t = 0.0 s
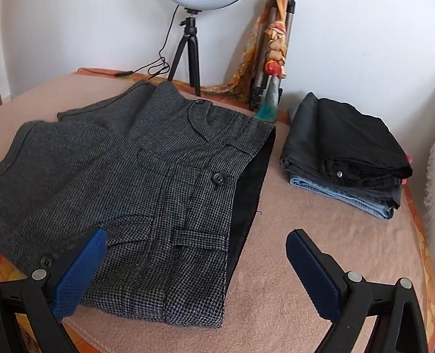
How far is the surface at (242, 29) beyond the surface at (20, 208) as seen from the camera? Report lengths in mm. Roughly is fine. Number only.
276
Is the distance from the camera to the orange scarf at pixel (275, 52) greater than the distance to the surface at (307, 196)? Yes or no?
yes
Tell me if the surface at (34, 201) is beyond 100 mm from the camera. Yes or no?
yes
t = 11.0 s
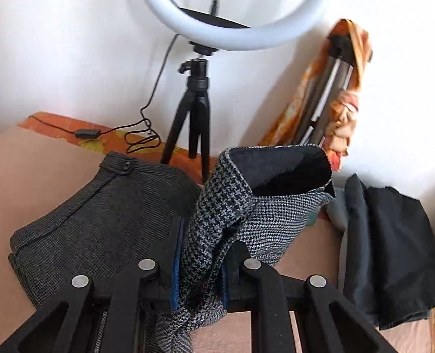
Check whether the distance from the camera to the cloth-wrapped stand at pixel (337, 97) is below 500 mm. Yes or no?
yes
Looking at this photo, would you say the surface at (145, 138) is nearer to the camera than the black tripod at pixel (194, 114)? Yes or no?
no
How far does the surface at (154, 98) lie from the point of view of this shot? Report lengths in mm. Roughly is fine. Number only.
390
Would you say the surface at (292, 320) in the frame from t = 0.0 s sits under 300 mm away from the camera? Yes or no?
yes
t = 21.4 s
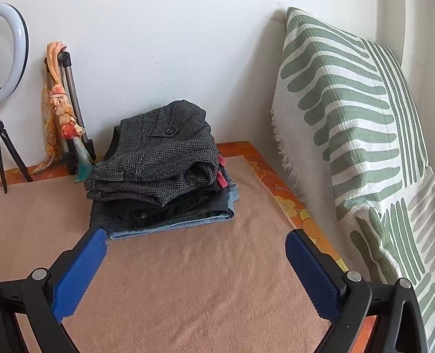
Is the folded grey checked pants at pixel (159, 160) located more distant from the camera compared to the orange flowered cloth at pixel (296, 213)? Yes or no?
no
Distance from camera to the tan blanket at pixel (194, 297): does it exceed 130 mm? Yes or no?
yes
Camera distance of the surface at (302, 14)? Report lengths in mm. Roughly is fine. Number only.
397
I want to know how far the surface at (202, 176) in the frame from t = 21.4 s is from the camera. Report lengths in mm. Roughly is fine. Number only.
314
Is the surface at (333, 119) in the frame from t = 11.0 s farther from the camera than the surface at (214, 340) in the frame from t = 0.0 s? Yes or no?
yes
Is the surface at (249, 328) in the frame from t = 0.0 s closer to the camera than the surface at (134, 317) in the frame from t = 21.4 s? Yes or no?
yes
